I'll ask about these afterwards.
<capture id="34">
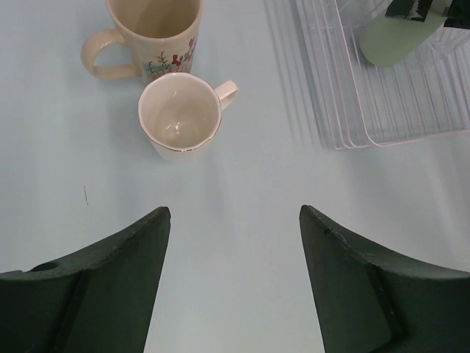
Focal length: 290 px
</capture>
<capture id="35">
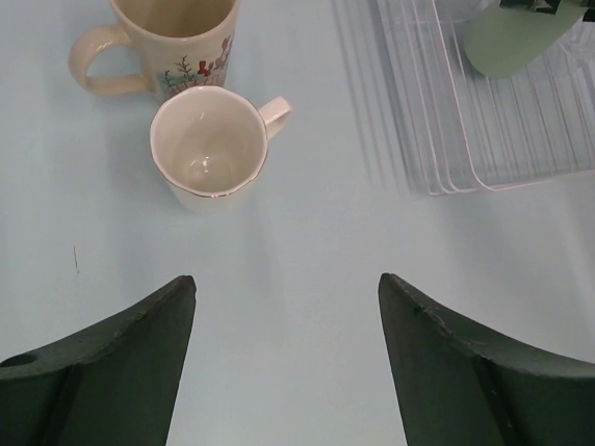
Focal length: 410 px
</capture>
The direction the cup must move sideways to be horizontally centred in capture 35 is right.
